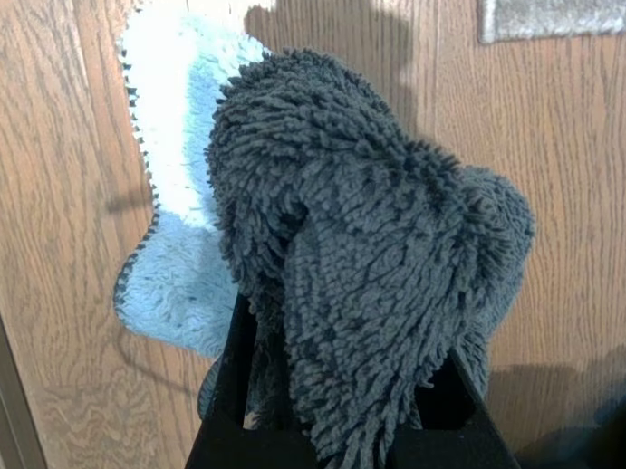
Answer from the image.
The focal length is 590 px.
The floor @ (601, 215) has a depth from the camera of 19.2in.
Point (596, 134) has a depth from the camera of 18.3in.
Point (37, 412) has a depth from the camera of 21.0in.
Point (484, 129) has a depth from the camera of 18.1in.
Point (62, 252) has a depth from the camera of 18.8in.
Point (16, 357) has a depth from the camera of 20.1in.
